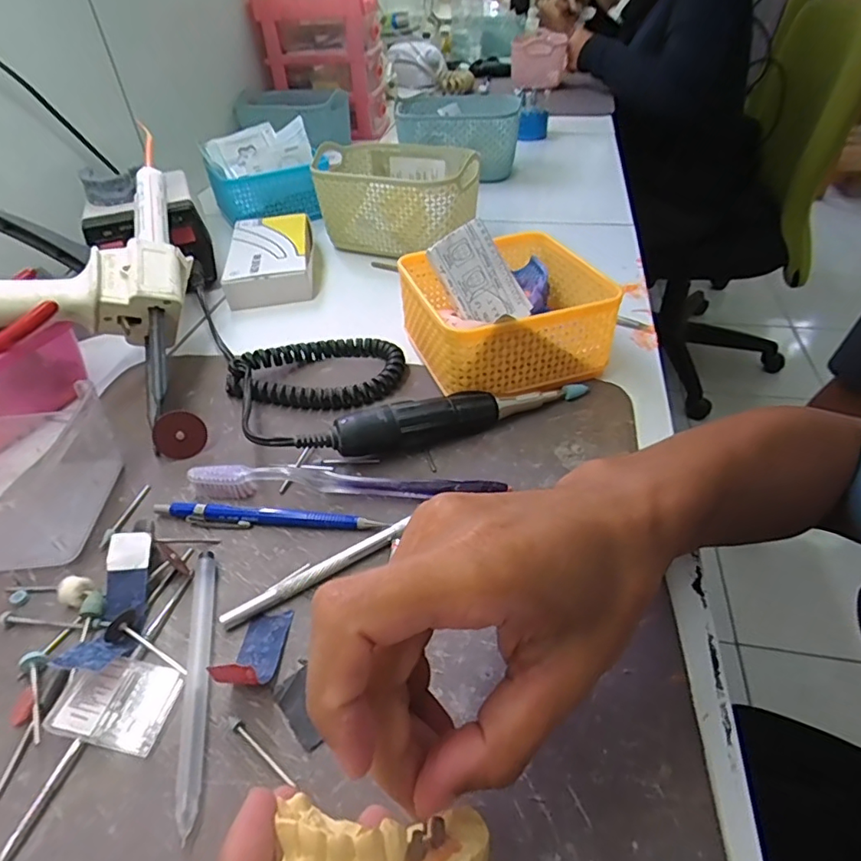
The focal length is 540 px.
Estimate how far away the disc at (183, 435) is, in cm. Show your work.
Edges: (152, 435), (208, 435)
Actual span parallel to the image plane ≈ 3.6 cm
Span in pixels = 208 − 152 = 56 px
Depth = focal length × actual span ÷ span in pixels = 540 × 3.6 ÷ 56 = 34.7 cm
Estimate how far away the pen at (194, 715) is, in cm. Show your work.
Edges: (207, 549), (183, 846)
Actual span parallel to the image plane ≈ 13.3 cm
Span in pixels = √((207 − 183)² + (846 − 549)²) = 298 px
Depth = focal length × actual span ÷ span in pixels = 540 × 13.3 ÷ 298 = 24.1 cm
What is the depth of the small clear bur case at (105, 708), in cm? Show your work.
Edges: (65, 688), (168, 718)
Actual span parallel to the image plane ≈ 4.6 cm
Span in pixels = √((168 − 65)² + (718 − 688)²) = 107 px
Depth = focal length × actual span ÷ span in pixels = 540 × 4.6 ÷ 107 = 23.2 cm
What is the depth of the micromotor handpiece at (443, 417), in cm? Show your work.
Edges: (330, 433), (582, 396)
Actual span parallel to the image plane ≈ 16.6 cm
Span in pixels = √((582 − 330)² + (433 − 396)²) = 255 px
Depth = focal length × actual span ÷ span in pixels = 540 × 16.6 ÷ 255 = 35.2 cm
